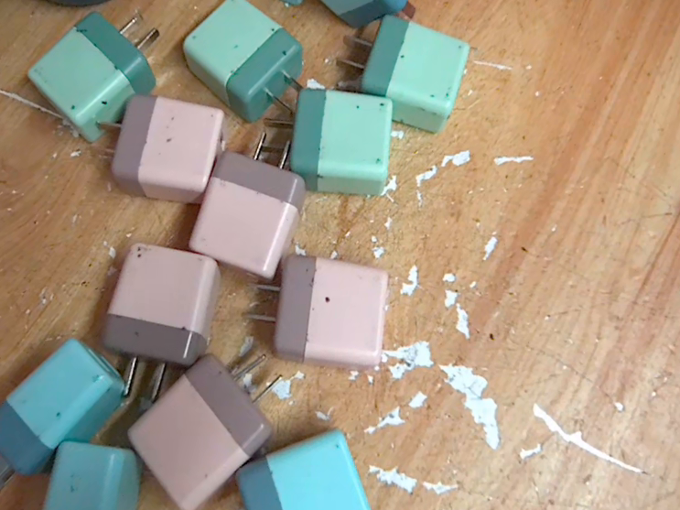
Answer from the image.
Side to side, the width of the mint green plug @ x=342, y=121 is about 4.4 centimeters.
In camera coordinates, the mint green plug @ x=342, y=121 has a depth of 28.4 centimeters.
